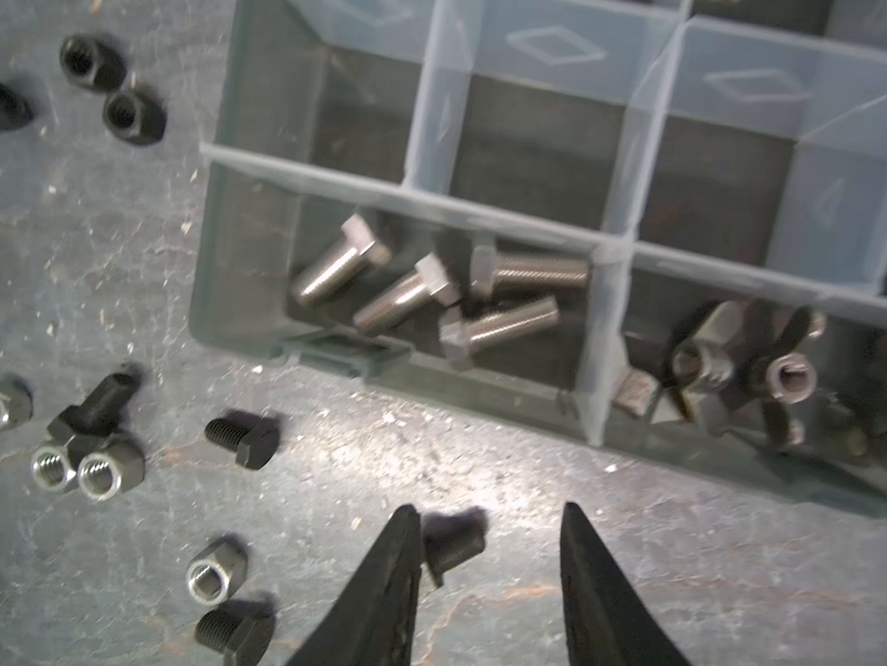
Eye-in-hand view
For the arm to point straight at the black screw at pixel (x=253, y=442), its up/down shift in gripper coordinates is 0.040 m down.
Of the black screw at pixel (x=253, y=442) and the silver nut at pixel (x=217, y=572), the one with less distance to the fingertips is the black screw.
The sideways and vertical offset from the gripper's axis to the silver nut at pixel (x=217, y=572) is 0.140 m left and 0.109 m down.
